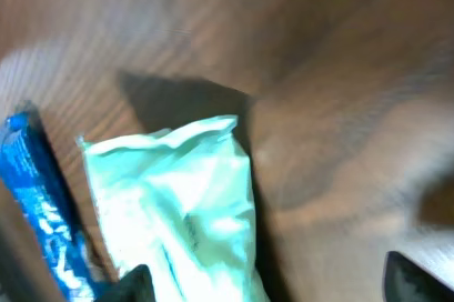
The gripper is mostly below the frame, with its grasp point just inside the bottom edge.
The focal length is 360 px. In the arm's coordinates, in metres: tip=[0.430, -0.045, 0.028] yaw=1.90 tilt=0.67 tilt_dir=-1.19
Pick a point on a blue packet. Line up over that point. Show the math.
Blue packet: pixel (29, 169)
Spot straight below the gripper: (332, 216)
Offset right in the image ~ -0.237 m
Offset up in the image ~ -0.053 m, after correcting for the viewing angle (in raw pixels, the point is above the landing spot)
Image right, in the arm's axes = (cos(yaw), sin(yaw)) = (cos(1.90), sin(1.90)) = (-0.323, 0.946)
Image up, in the arm's axes = (-sin(yaw), cos(yaw)) = (-0.946, -0.323)
Move = offset right * image right + offset up * image up = -0.237 * (-0.323, 0.946) + (-0.053) * (-0.946, -0.323) = (0.127, -0.207) m
Target = tip + move = (0.430, -0.045) + (0.127, -0.207) = (0.557, -0.252) m
Distance to move = sqrt(0.127**2 + (-0.207)**2) = 0.243 m
Already lined up (within 0.02 m)? 0.243 >= 0.02, so no
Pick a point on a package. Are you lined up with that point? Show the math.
Package: pixel (169, 175)
Spot straight below the gripper: (332, 216)
Offset right in the image ~ -0.054 m
Offset up in the image ~ 0.008 m
Image right, in the arm's axes = (cos(yaw), sin(yaw)) = (cos(1.90), sin(1.90)) = (-0.323, 0.946)
Image up, in the arm's axes = (-sin(yaw), cos(yaw)) = (-0.946, -0.323)
Move = offset right * image right + offset up * image up = -0.054 * (-0.323, 0.946) + 0.008 * (-0.946, -0.323) = (0.010, -0.054) m
Target = tip + move = (0.430, -0.045) + (0.010, -0.054) = (0.440, -0.099) m
Distance to move = sqrt(0.010**2 + (-0.054)**2) = 0.055 m
Lined up (within 0.02 m)? 0.055 >= 0.02, so no
